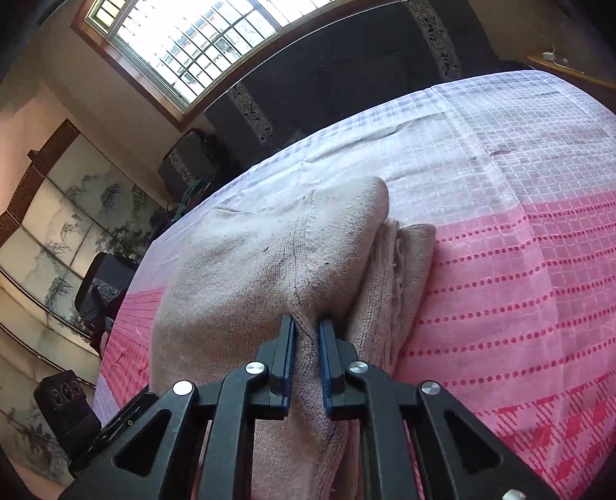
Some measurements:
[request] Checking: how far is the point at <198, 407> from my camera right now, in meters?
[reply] About 0.062 meters
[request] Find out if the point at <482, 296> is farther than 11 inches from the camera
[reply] No
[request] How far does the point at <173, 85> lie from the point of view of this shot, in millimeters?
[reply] About 1252 millimeters
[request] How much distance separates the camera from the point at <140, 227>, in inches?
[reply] About 68.5 inches
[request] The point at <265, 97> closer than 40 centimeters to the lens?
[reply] No
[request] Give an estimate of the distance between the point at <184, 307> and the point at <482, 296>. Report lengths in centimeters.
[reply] About 21.4 centimeters
